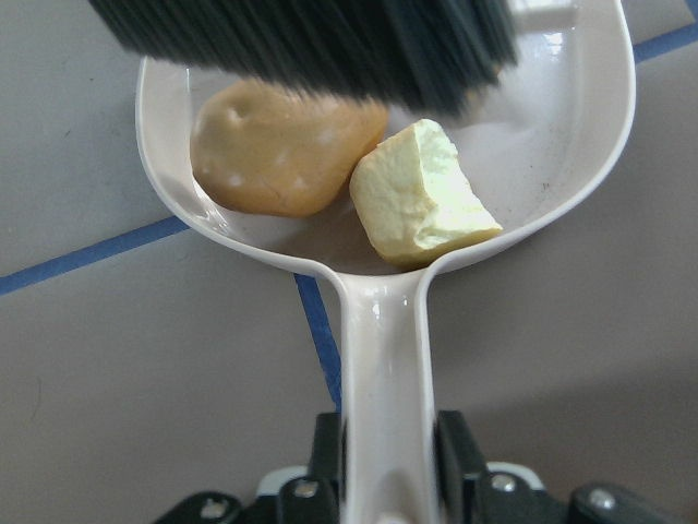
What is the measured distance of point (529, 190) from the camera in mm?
248

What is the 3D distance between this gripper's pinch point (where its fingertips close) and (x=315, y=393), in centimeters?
9.1

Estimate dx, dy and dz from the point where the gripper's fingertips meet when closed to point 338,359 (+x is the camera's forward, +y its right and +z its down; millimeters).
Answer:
(88, -18, -10)

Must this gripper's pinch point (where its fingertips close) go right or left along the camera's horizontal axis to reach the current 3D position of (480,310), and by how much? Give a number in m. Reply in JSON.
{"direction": "right", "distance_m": 0.050}

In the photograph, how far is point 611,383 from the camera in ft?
0.752

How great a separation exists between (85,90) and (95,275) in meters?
0.115

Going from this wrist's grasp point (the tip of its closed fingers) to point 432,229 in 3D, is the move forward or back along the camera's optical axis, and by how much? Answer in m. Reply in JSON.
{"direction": "forward", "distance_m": 0.050}

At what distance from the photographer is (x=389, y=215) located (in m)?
0.217

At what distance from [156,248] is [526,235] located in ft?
0.619

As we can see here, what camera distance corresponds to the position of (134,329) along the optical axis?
26.6 centimetres

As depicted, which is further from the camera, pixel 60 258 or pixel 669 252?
pixel 60 258

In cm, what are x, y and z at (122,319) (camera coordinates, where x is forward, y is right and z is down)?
(26.8, -12.1, 3.0)

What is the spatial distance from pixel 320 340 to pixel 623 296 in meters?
0.145

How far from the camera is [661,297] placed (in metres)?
0.234

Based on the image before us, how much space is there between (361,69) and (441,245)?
4.22 inches

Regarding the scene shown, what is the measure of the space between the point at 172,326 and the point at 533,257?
7.29 inches

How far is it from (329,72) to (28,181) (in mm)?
253

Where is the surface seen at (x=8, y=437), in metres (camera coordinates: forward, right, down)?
(0.263, -0.179, 0.091)

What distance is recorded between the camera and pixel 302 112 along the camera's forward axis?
0.213 metres

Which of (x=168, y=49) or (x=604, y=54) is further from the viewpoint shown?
(x=604, y=54)

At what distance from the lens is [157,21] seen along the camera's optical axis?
0.137m

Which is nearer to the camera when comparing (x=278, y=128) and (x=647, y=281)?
(x=278, y=128)

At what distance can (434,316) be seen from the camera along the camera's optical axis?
0.807 feet

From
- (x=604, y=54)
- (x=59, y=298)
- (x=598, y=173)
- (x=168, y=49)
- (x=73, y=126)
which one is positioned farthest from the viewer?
(x=73, y=126)

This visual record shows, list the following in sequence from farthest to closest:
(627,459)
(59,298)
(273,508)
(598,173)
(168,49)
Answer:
(59,298) > (627,459) > (598,173) > (168,49) > (273,508)

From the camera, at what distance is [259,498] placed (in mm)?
116

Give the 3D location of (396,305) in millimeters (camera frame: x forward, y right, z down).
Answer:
(175, 16, 15)
